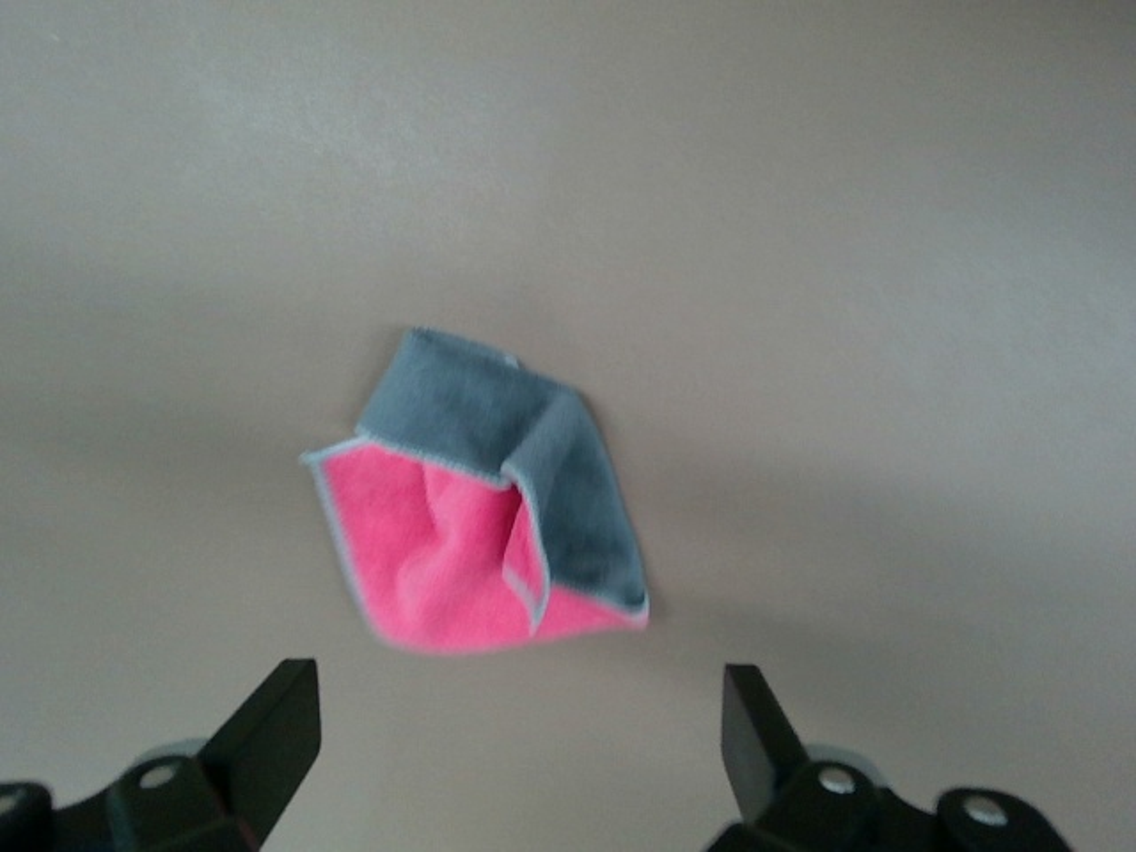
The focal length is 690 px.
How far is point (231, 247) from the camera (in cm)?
35.9
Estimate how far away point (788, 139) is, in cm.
33.4
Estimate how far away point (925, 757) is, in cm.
38.7
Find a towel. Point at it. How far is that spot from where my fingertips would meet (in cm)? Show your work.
Where the fingertips would meet: pixel (527, 678), depth ≈ 16.4 cm
Towel: pixel (471, 497), depth ≈ 35.0 cm
Ahead = object depth − fingertip depth = 35.0 − 16.4 = 18.6 cm
Right of the fingertips ≈ -4.1 cm
Down from the fingertips ≈ -2.5 cm
Straight-line distance = √(ahead² + right² + down²) = √(18.6² + (-4.1)² + (-2.5)²) = 19.2 cm
